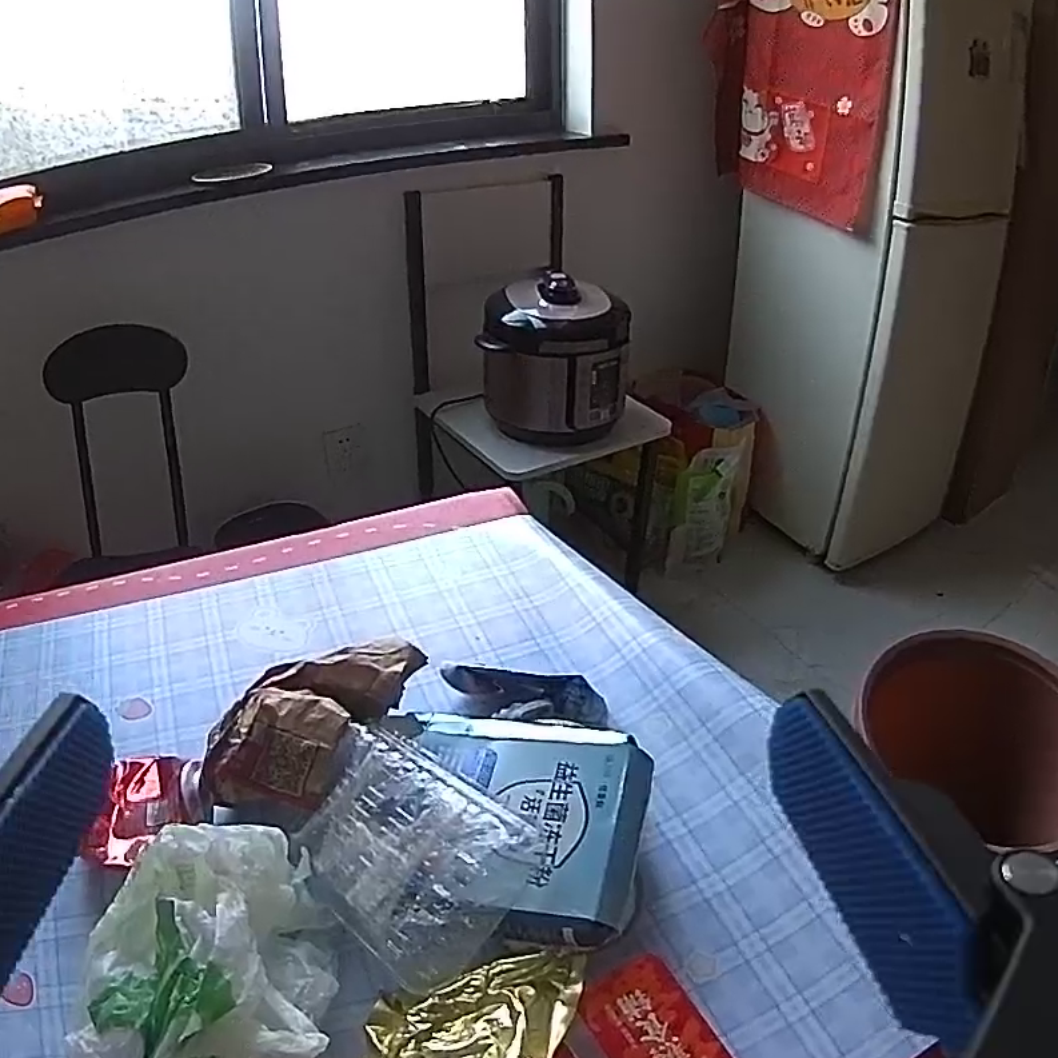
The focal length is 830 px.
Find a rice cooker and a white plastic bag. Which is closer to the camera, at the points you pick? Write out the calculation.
Rice cooker: at (558, 331), depth ≈ 140.2 cm
White plastic bag: at (194, 1042), depth ≈ 28.7 cm
Compare the depths: 28.7 < 140.2
Closer to the camera: white plastic bag
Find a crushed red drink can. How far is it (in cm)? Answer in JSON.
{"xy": [150, 789], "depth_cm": 50.1}
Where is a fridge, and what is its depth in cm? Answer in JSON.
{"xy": [861, 331], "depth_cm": 155.6}
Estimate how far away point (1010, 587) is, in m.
1.732
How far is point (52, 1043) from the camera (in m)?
0.360
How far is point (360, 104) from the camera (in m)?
1.590
